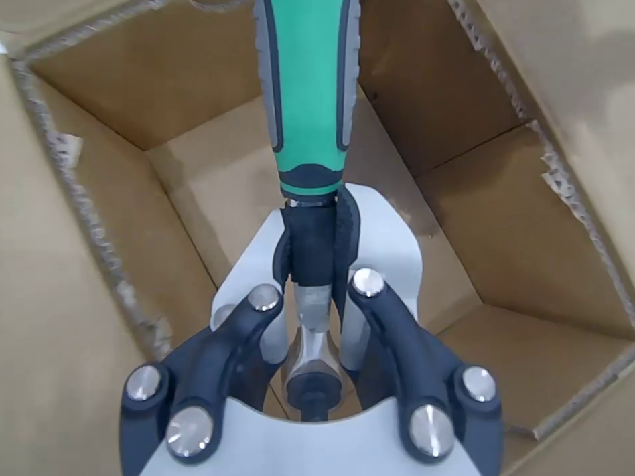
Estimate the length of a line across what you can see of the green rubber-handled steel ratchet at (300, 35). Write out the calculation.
Physical span: about 2.8 cm
Endpoints: (256, 35), (358, 35)
Span in pixels = 358 - 256 = 102 px
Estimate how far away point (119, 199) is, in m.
0.19
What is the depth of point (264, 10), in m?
0.08
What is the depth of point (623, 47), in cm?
16.2
